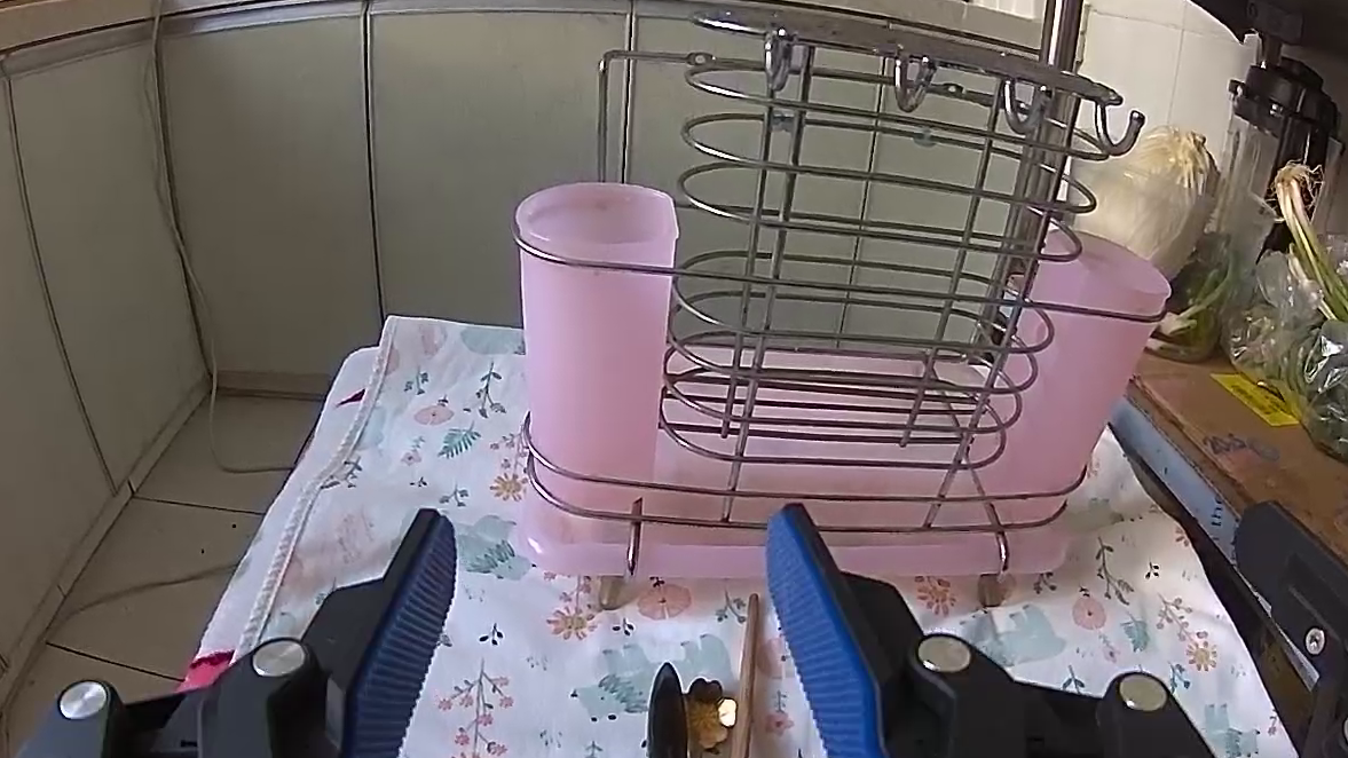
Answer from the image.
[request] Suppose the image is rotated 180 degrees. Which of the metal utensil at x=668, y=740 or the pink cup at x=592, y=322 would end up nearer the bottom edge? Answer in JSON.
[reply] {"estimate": "the pink cup"}
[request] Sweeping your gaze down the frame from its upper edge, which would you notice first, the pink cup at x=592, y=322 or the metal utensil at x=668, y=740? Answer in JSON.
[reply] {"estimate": "the pink cup"}
